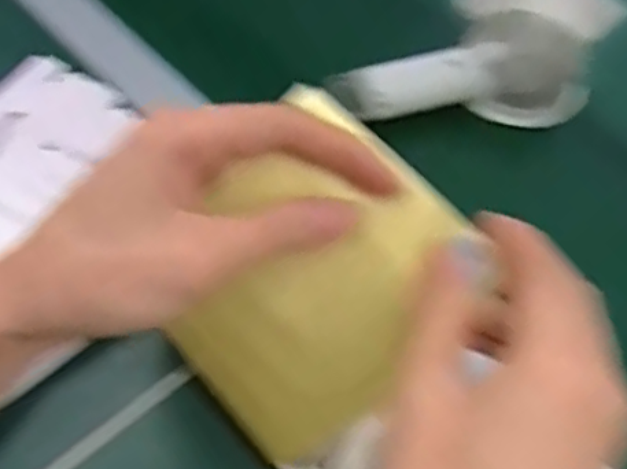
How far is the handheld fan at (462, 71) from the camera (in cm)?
57.3
